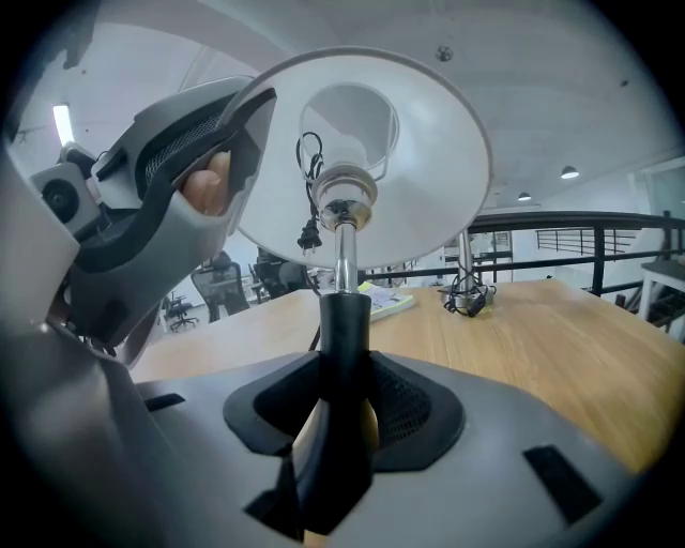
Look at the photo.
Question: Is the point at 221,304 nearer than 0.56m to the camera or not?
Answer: No.

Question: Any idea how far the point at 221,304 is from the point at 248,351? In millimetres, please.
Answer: ~1370mm.

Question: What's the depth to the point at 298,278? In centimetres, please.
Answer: ~159.6cm.

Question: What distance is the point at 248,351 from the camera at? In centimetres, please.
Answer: ~31.6cm.

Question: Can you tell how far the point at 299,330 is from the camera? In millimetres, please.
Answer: ~399mm.

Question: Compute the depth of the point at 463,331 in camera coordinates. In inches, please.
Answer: ~10.1in.

